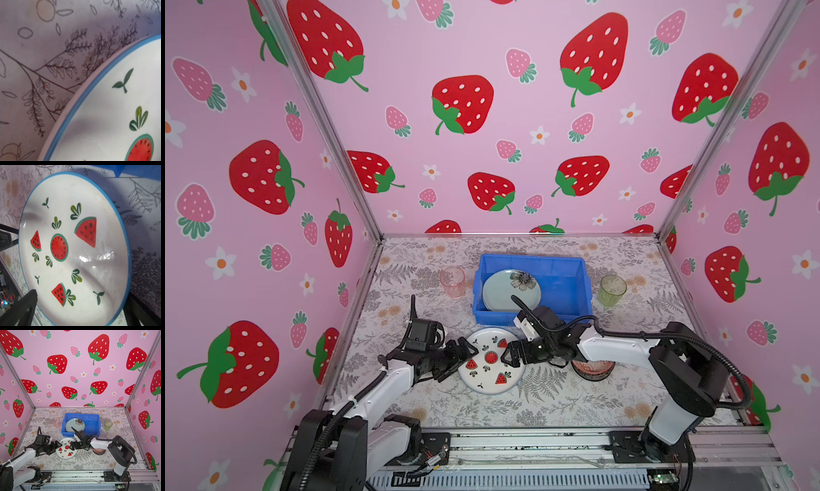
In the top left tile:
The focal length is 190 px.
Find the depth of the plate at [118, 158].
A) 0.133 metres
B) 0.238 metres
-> A)
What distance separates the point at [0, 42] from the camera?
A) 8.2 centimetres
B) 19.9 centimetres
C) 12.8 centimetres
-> A)
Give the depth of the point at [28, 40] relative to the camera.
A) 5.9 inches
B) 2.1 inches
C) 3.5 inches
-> C)
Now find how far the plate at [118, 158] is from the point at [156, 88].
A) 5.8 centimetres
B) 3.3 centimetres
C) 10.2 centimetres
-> A)
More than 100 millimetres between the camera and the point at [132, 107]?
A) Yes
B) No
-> A)
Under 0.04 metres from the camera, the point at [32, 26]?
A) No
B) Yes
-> A)
